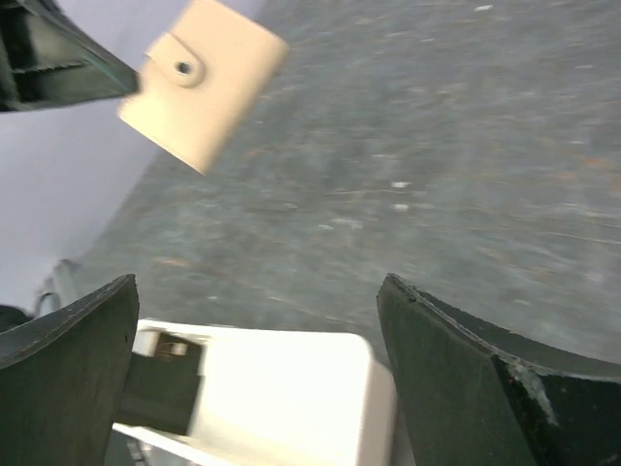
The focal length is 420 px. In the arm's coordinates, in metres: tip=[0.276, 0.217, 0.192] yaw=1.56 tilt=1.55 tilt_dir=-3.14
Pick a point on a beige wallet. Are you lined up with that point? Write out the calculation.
Beige wallet: at (216, 57)
Going straight down, the gripper lands at: (439, 401)
Gap right in the image ≈ -0.036 m
Gap up in the image ≈ 0.188 m
Image right, in the arm's axes = (cos(yaw), sin(yaw)) = (cos(1.56), sin(1.56)) = (0.011, 1.000)
Image up, in the arm's axes = (-sin(yaw), cos(yaw)) = (-1.000, 0.011)
Move = gap right · image right + gap up · image up = -0.036 · (0.011, 1.000) + 0.188 · (-1.000, 0.011) = (-0.188, -0.034) m
Goal = tip + move = (0.276, 0.217) + (-0.188, -0.034) = (0.088, 0.183) m
Length of the move = √((-0.188)² + (-0.034)²) = 0.191 m
Lined up (within 0.02 m)? 0.191 ≥ 0.02, so no
